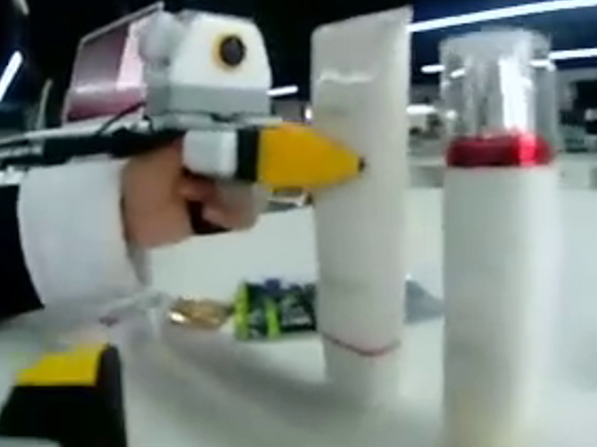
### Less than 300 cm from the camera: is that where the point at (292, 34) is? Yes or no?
no

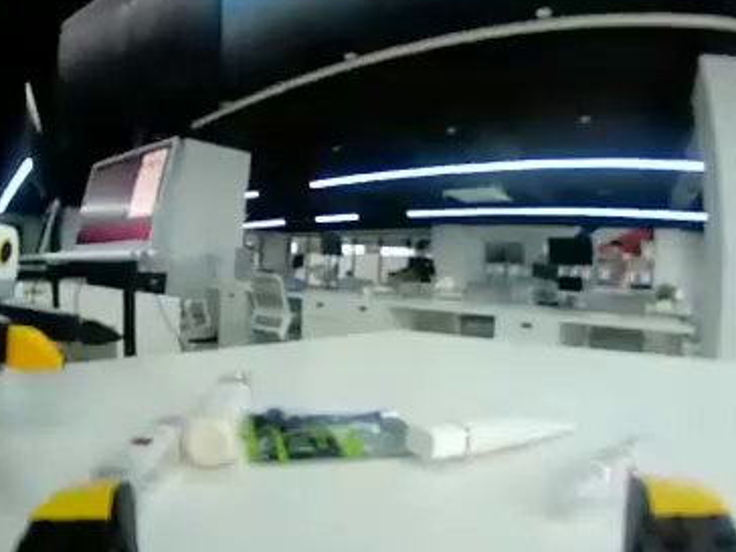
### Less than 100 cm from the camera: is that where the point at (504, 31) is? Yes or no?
no

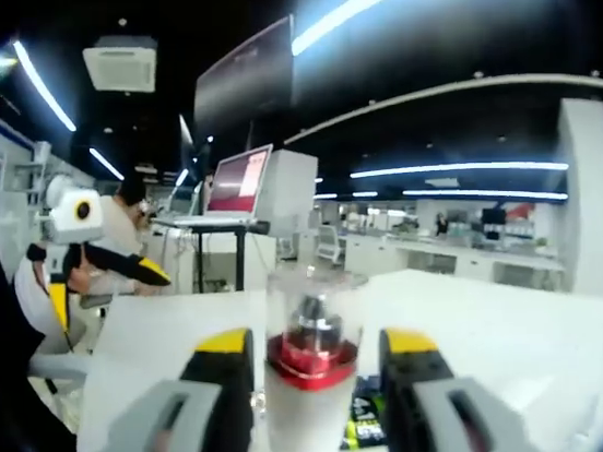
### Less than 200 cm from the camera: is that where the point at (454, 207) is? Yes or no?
no

